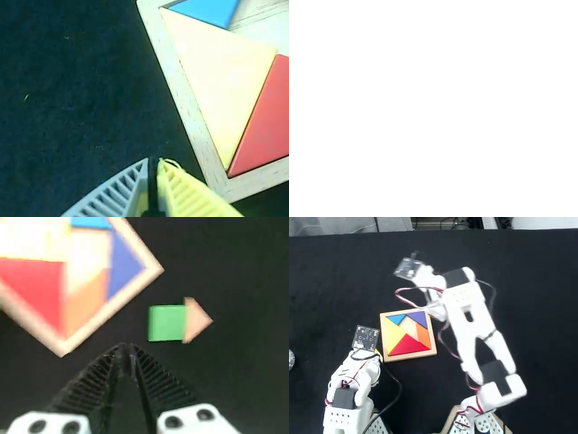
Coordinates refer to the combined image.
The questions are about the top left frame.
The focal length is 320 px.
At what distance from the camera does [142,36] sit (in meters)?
0.183

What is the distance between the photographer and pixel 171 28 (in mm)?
182

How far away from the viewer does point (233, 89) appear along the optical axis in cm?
16.5

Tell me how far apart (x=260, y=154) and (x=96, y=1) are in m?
0.128

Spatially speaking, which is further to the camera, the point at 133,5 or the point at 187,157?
the point at 133,5

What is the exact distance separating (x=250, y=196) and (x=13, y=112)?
0.430 ft

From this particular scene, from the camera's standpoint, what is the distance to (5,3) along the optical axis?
20.3 centimetres

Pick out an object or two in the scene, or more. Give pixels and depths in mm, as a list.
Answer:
- wooden tray (182, 87): 169 mm

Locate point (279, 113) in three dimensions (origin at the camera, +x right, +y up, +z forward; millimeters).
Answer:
(68, -3, 157)

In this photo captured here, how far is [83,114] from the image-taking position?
0.566 feet

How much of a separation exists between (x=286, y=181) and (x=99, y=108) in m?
0.101

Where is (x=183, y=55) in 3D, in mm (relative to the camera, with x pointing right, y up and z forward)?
(22, 29, 175)

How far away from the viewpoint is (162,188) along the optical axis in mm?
121

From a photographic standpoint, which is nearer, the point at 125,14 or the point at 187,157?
the point at 187,157

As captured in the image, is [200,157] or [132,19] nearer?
[200,157]

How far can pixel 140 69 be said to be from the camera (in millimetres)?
176

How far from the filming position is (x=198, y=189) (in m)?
0.112

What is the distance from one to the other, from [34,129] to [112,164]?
4.7 cm
